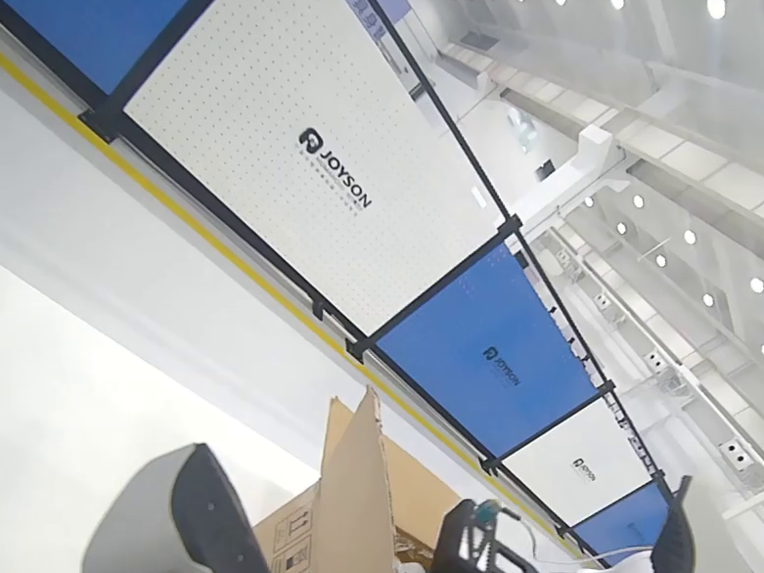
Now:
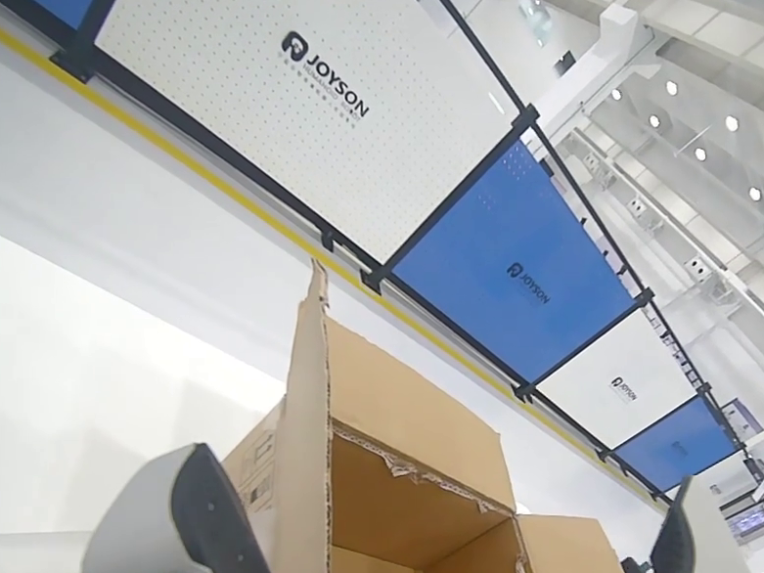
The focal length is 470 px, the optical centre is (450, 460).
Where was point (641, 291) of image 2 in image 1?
[603, 382]
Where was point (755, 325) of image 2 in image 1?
[706, 417]
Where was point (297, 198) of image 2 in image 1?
[295, 268]
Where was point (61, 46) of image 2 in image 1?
[90, 106]
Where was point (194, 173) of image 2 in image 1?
[201, 237]
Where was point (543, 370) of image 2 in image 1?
[510, 446]
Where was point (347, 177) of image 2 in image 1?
[344, 256]
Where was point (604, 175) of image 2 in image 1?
[574, 270]
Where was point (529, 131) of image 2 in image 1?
[512, 236]
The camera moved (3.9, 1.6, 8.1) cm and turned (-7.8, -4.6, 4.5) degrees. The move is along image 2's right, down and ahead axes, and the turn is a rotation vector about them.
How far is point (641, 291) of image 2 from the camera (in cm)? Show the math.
In image 1: (603, 382)
Lens distortion: small
Without the rotation = (603, 382) rotated by (7.8, 4.6, -4.5) degrees = (643, 297)
Shift in y = 297 - 291 = 6 px, too small to triangulate
Depth by eye ≈ 306.6 cm
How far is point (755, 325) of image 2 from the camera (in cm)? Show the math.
In image 1: (706, 417)
Lens distortion: small
Without the rotation = (706, 417) rotated by (7.8, 4.6, -4.5) degrees = (758, 324)
Shift in x = 758 - 755 = 3 px, too small to triangulate
Depth by eye ≈ 669.8 cm
